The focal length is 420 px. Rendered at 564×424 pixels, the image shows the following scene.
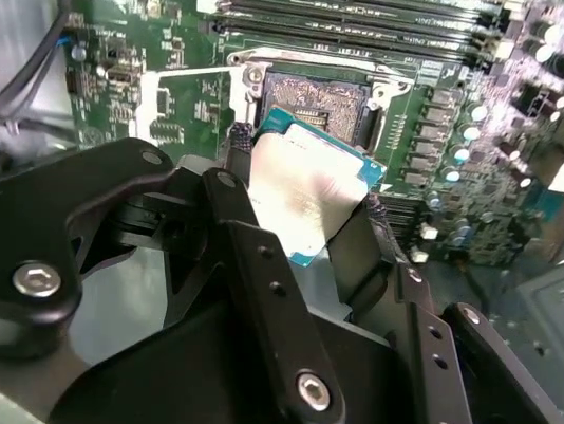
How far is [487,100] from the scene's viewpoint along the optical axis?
24.1cm

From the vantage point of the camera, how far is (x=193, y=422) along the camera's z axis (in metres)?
0.06

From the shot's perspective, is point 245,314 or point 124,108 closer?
point 245,314

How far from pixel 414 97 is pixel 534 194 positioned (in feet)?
0.35

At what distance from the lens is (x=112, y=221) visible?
0.10 metres

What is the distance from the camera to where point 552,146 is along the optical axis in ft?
0.81

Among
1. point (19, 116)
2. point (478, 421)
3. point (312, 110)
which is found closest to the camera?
point (478, 421)

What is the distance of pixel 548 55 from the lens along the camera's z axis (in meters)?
0.22

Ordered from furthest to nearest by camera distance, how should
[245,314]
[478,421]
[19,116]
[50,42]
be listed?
[19,116] > [50,42] > [478,421] > [245,314]

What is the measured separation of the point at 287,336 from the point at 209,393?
0.049 ft

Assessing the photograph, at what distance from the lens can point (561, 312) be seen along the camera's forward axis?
22.8cm

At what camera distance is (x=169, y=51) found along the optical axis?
9.01 inches

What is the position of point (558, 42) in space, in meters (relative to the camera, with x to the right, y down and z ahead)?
(0.144, -0.088, 0.222)

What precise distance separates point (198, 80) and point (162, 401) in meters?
0.21

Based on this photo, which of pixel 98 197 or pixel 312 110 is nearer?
pixel 98 197

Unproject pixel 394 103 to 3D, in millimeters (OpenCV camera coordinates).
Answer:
(64, -62, 243)

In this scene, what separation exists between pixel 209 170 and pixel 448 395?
74mm

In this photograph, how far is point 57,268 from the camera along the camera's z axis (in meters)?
0.06

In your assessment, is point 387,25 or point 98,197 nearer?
point 98,197

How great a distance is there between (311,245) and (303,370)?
0.10 m

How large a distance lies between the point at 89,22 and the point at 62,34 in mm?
17

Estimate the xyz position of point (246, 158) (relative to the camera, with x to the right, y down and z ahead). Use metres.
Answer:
(-0.011, -0.016, 0.127)

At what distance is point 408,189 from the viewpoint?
274mm
